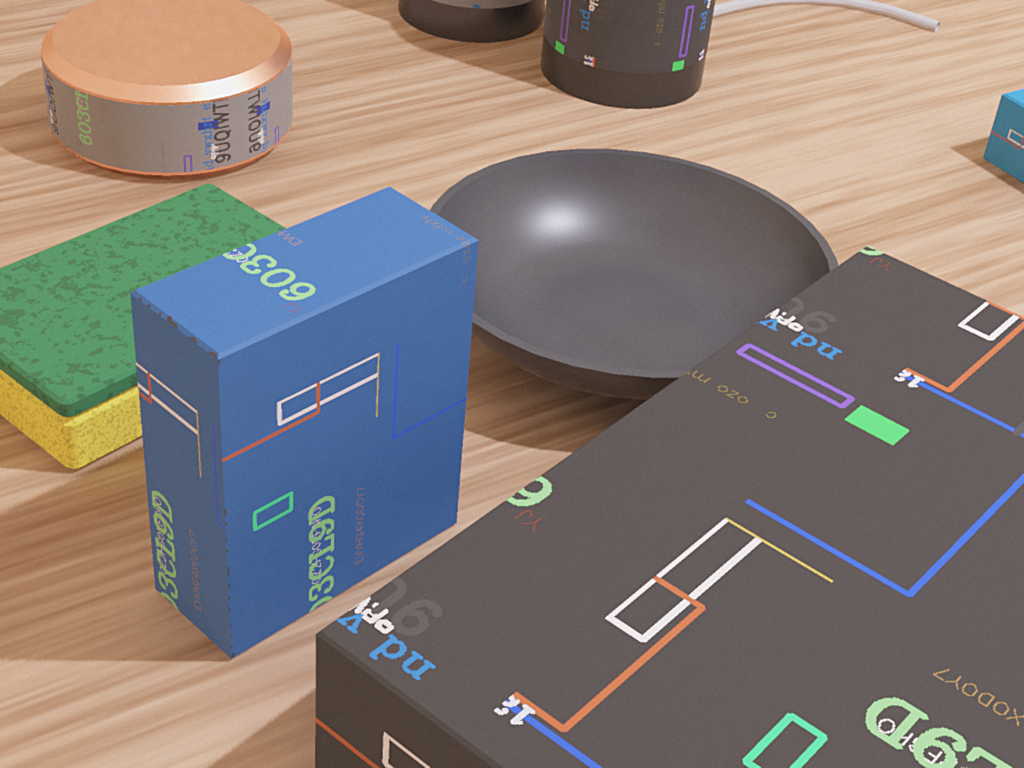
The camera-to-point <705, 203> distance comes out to 19.7 in.
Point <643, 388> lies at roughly 16.3 in from the camera.
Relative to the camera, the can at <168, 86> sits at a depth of 19.8 in.
